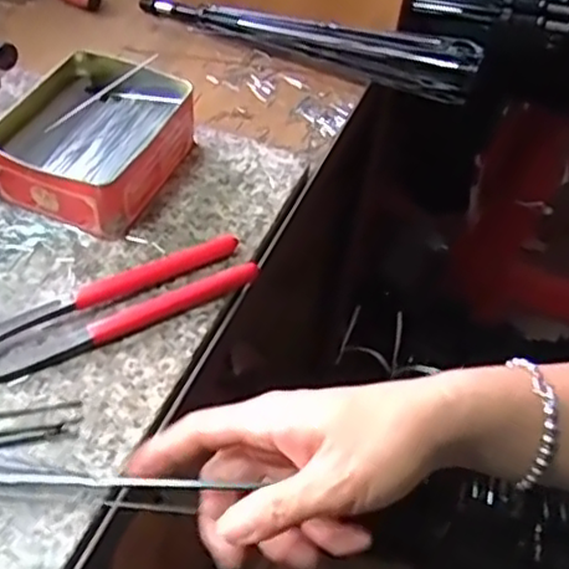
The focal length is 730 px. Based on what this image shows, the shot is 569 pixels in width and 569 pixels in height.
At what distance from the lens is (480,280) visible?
1602mm

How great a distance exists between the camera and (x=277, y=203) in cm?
49.7

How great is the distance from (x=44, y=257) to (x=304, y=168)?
0.192 m

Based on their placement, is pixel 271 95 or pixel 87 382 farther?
pixel 271 95

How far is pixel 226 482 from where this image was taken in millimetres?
354

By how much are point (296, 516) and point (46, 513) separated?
4.84 inches

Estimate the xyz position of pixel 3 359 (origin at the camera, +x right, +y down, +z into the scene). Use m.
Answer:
(-0.154, 0.041, 0.395)

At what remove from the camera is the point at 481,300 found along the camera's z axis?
1.618m

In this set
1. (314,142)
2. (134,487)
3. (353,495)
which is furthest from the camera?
(314,142)

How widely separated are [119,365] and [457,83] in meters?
0.349

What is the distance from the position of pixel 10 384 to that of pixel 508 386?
25.8cm

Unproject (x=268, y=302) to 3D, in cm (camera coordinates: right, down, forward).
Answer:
(-2.3, 2.6, 108.1)

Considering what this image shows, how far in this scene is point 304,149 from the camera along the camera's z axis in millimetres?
571

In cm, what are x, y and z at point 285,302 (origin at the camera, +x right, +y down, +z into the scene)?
(0.1, 2.6, 107.3)

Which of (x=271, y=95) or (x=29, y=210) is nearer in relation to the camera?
(x=29, y=210)

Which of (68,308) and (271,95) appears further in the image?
(271,95)

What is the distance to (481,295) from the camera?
1.609 m

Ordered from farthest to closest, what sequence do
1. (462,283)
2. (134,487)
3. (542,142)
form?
1. (462,283)
2. (542,142)
3. (134,487)

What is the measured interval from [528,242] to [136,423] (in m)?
1.322

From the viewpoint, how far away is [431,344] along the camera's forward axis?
1144mm

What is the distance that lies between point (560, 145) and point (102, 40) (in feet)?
2.815

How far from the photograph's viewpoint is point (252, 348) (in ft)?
3.673

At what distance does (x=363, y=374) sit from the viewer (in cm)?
111.9
